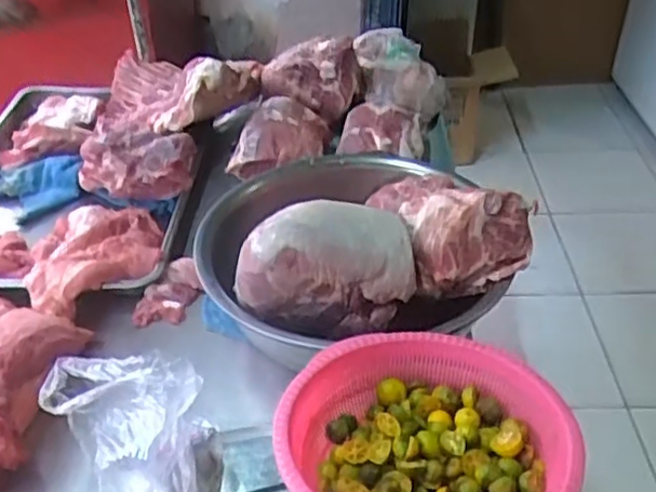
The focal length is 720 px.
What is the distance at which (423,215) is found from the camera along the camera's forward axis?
0.808 m

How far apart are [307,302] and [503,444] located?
0.852 feet

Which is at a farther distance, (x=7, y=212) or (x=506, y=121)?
(x=506, y=121)

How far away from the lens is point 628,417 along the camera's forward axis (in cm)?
163.3

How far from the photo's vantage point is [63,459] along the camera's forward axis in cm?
76.3

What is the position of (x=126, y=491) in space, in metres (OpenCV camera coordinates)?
(-0.194, 0.236, 0.684)

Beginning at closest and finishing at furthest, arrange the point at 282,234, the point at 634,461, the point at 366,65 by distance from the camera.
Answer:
the point at 282,234 → the point at 366,65 → the point at 634,461

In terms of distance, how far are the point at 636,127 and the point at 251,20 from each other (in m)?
1.499

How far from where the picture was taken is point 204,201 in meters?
1.173

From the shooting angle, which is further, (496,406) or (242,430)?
(242,430)

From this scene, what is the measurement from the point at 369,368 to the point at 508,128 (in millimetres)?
2249

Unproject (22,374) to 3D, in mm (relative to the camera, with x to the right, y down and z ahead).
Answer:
(-346, 146, 807)

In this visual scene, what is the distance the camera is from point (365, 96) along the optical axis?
129.8 centimetres

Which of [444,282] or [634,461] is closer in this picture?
[444,282]

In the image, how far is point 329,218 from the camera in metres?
0.757

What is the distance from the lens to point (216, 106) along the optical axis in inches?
48.20

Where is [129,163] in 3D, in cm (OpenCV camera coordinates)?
(-30.3, -12.5, 109.5)

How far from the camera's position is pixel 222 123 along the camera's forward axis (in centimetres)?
135.1

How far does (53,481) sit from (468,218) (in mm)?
520

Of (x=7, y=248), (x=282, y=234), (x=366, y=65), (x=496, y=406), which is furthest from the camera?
(x=366, y=65)

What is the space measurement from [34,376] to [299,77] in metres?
0.660

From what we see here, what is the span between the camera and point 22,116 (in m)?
1.332

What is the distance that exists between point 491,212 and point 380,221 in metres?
0.120
